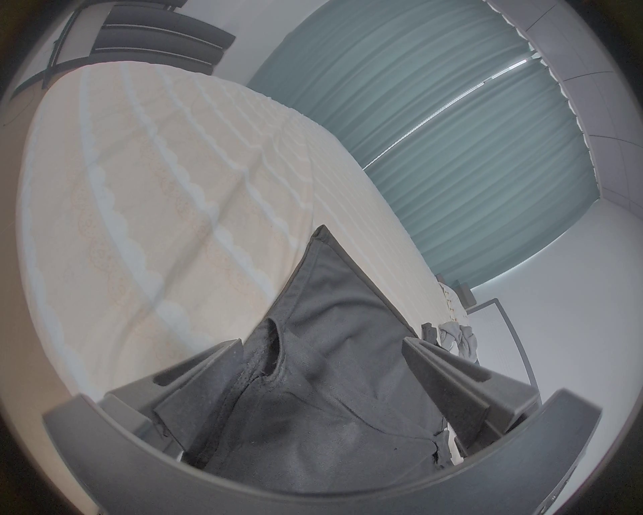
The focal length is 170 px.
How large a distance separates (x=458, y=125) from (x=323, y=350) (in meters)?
1.80

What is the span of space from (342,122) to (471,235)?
158.1cm

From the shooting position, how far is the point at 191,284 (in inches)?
4.23

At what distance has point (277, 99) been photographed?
1.37 m

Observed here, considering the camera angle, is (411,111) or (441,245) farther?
(441,245)

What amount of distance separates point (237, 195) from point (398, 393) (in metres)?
0.34

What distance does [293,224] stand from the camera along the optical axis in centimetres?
22.8

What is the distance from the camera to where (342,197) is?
0.44 meters

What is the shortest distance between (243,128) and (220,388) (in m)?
0.37

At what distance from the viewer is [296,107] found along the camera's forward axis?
1362 mm

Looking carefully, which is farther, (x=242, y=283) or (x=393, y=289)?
(x=393, y=289)

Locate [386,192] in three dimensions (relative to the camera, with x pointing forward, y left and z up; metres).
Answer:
(1.455, -0.594, 0.587)

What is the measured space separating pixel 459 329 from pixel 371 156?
1423mm

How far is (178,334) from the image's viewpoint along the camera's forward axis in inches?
3.43

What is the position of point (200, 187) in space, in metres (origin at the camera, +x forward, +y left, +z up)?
(0.144, 0.119, 0.069)

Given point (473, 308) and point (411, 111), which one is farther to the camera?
point (473, 308)

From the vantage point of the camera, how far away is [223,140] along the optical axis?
202mm

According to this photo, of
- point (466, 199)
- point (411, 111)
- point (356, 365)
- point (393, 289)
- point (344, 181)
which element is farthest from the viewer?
point (466, 199)

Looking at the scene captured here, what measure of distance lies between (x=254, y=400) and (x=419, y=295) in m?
0.63

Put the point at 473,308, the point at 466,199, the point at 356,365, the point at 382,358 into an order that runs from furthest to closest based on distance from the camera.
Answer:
the point at 473,308
the point at 466,199
the point at 382,358
the point at 356,365

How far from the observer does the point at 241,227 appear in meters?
0.17

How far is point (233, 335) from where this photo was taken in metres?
0.11

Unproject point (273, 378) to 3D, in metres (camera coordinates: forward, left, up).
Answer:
(0.112, 0.035, -0.090)
